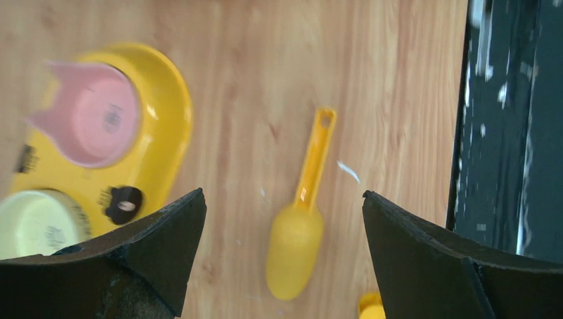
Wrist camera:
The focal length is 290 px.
**would 9 centimetres of forward travel leave the gripper short of the scoop handle @ (325,116)
[A] Yes [B] No**
A

**Is the scoop handle @ (325,116) located at the right of the gripper, in this picture?
[A] No [B] Yes**
B

**Does aligning the hand with the yellow feeder tray @ (112,171) involve moving right?
[A] Yes [B] No**
B

**What depth would a depth sensor at the camera report for the yellow feeder tray @ (112,171)?
[A] 34.2 centimetres [B] 56.8 centimetres**
A

